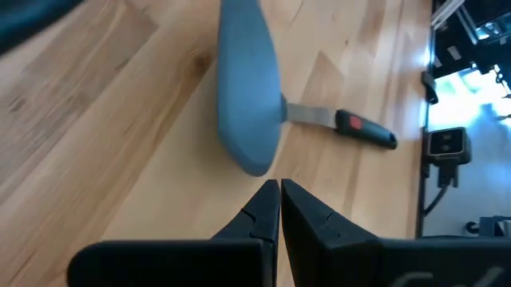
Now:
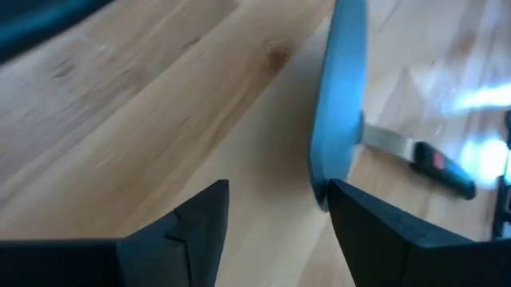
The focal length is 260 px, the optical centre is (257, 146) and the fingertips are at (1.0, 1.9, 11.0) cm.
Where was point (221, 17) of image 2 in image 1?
[145, 38]
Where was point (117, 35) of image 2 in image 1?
[57, 68]
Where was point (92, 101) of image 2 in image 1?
[46, 126]
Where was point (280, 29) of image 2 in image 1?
[199, 39]
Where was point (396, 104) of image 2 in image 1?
[317, 82]
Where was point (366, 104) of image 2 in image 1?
[285, 88]
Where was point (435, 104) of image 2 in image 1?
[354, 76]
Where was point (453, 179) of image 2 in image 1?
[372, 135]
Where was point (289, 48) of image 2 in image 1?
[211, 53]
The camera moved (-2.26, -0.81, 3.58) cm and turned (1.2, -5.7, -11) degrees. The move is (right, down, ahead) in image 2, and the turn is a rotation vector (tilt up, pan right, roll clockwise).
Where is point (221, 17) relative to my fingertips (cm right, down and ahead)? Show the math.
Match in image 1: (145, 38)
Lens distortion: small
With the camera's turn undone = (145, 38) rotated by (-1.2, 5.7, 11) degrees = (196, 32)
Disparity in x = 196 - 221 = -25 px
Pixels from centre = 196 - 257 = -61 px
Depth = (focal length * move right - pixels from centre * move ahead) / disparity = (260 * (-2.26) - (-61) * 3.58) / (-25) = (-587.6 - (-218.38)) / (-25) = -369.22 / (-25) = 14.8 cm
Right of the camera = (x - centre x) * depth / focal length = (221 - 257) * 14.8 / 260 = -2.0 cm
Down from the camera = (y - centre y) * depth / focal length = (17 - 146) * 14.8 / 260 = -7.3 cm
Offset = (right, down, depth) - fingertips = (-2.0, -7.3, 14.8) - (1.0, 1.9, 11.0) = (-3.0, -9.2, 3.8) cm
Between the fingers? no
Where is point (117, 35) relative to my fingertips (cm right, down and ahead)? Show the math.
Match in image 1: (57, 68)
Lens distortion: small
With the camera's turn undone = (57, 68) rotated by (-1.2, 5.7, 11) degrees = (113, 47)
Disparity in y = 47 - 35 = 12 px
Pixels from centre = 47 - 146 = -99 px
Depth = (focal length * move down - pixels from centre * move ahead) / disparity = (260 * (-0.81) - (-99) * 3.58) / 12 = (-210.6 - (-354.42)) / 12 = 143.82 / 12 = 12.0 cm
Right of the camera = (x - centre x) * depth / focal length = (117 - 257) * 12.0 / 260 = -6.5 cm
Down from the camera = (y - centre y) * depth / focal length = (35 - 146) * 12.0 / 260 = -5.1 cm
Offset = (right, down, depth) - fingertips = (-6.5, -5.1, 12.0) - (1.0, 1.9, 11.0) = (-7.5, -7.0, 1.0) cm
Between the fingers? no
